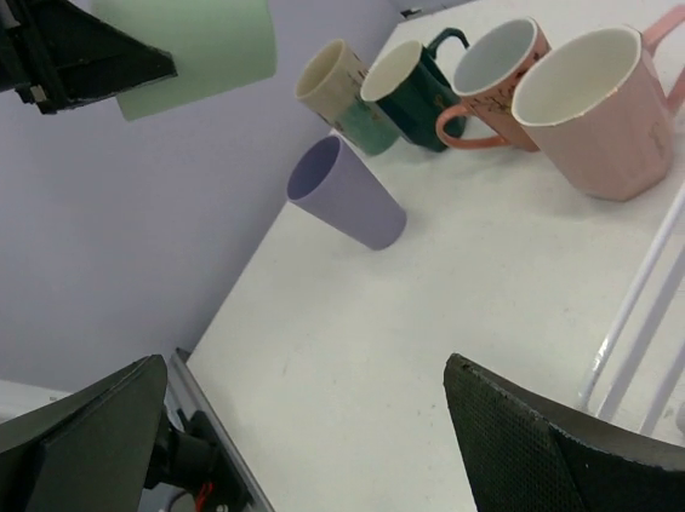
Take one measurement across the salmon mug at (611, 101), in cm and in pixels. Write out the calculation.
Real size ≈ 12.1 cm
Opposite edges: (590, 33), (640, 192)
Size in pixels = √((640 − 590)² + (192 − 33)²) = 167 px
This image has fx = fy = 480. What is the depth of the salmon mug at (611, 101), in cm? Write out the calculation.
Distance = focal length × real size / size in pixels = 480 × 12.1 / 167 = 34.8 cm
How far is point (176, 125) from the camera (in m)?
0.744
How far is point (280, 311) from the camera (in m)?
0.678
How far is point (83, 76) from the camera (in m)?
0.313
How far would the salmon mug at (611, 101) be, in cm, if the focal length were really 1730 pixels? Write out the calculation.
Distance = focal length × real size / size in pixels = 1730 × 12.1 / 167 = 125.3 cm
